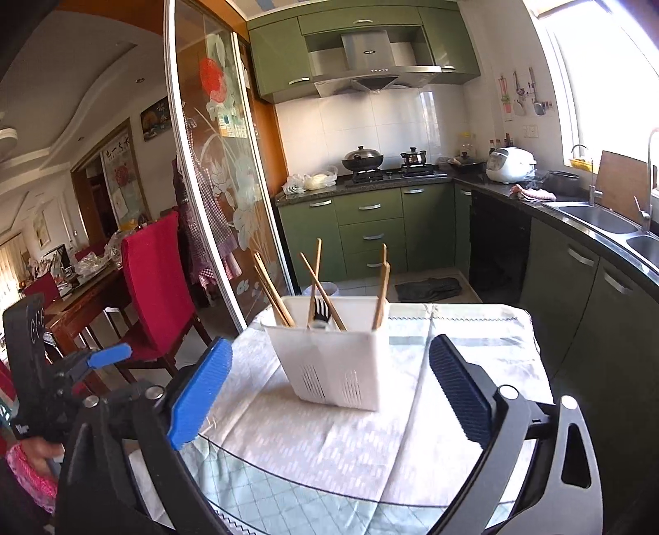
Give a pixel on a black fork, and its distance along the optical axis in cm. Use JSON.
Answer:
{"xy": [320, 309], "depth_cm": 31.6}

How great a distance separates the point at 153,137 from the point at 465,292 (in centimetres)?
331.1

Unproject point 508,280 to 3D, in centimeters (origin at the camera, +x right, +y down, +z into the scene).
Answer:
(89.6, 4.5, 102.3)

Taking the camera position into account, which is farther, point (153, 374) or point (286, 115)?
point (286, 115)

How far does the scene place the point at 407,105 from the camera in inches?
69.62

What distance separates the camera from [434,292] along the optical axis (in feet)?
5.589

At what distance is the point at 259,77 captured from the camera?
1.435m

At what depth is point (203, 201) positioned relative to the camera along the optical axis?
90.6cm

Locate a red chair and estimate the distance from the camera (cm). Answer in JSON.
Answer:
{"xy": [159, 284], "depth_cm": 97.2}

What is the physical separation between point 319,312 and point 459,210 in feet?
5.293

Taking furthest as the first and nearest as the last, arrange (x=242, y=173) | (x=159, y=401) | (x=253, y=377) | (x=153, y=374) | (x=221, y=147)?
(x=153, y=374) → (x=242, y=173) → (x=221, y=147) → (x=253, y=377) → (x=159, y=401)

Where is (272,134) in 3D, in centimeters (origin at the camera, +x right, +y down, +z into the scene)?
(-45.4, -113.1, 184.4)

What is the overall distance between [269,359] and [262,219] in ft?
4.083

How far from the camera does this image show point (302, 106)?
1859mm

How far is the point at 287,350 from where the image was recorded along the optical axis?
0.965 feet

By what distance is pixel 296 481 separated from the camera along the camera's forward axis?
231 mm

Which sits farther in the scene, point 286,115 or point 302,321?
point 286,115

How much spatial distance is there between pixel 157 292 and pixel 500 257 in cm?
166.1

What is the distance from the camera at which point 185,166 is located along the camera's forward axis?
0.777m
